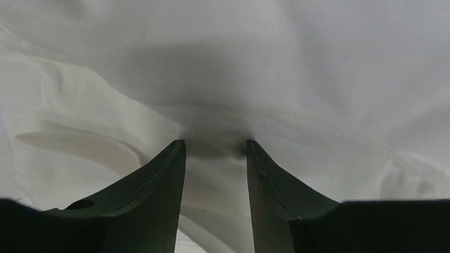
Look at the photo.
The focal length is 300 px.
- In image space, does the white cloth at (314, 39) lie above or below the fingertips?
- Above
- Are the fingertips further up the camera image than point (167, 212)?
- Yes
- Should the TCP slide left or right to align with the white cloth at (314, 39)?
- Right
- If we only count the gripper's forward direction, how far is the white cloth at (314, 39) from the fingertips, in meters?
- 0.023 m
